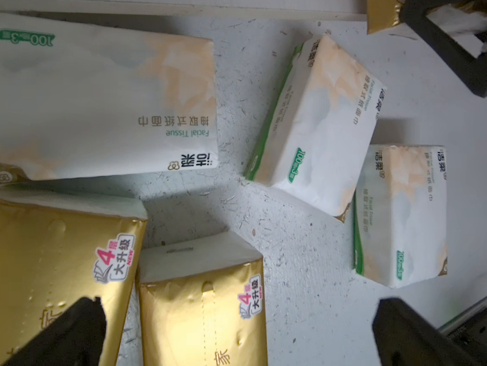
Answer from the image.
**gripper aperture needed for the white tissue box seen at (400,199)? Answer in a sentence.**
Side to side, the width of the white tissue box seen at (400,199) is about 9.4 centimeters.

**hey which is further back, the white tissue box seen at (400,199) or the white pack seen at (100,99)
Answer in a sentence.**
Comparing the white tissue box seen at (400,199) with the white pack seen at (100,99), the object at greater depth is the white tissue box.

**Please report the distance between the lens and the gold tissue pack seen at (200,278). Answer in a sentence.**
The distance from the camera to the gold tissue pack seen at (200,278) is 18.2 centimeters.

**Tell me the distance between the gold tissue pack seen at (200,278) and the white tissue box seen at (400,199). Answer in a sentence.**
The vector from the gold tissue pack seen at (200,278) to the white tissue box seen at (400,199) has a length of 21.2 centimeters.

